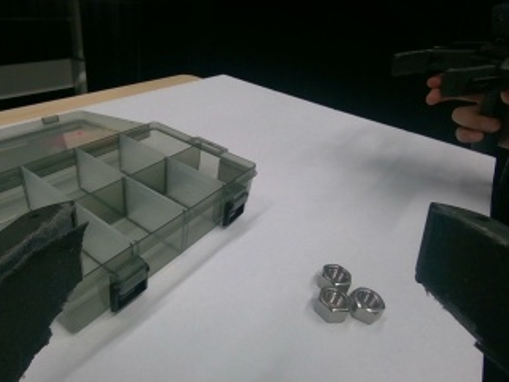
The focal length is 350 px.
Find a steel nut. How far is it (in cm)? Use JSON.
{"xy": [331, 304], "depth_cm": 23.1}
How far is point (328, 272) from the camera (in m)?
0.253
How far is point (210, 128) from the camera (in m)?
0.481
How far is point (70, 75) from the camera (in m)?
1.979
